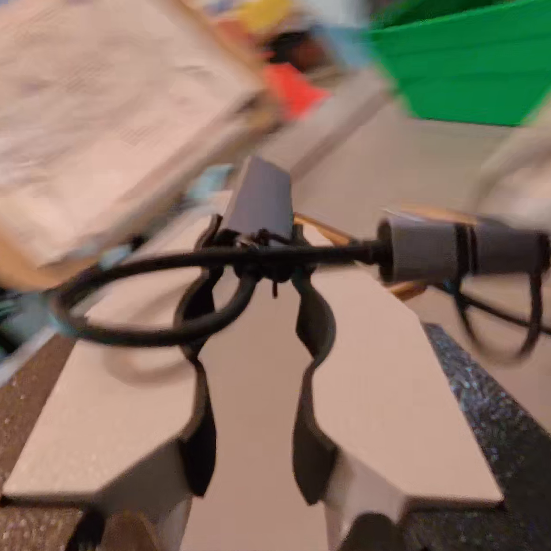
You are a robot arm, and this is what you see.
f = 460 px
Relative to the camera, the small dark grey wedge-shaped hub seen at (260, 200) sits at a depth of 0.142 m.
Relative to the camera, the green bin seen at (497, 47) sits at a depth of 0.340 m.
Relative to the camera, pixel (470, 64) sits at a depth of 0.378 m.
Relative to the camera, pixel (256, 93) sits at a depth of 0.491 m.
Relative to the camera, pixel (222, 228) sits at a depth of 0.121 m.
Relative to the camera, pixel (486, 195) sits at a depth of 0.342 m.
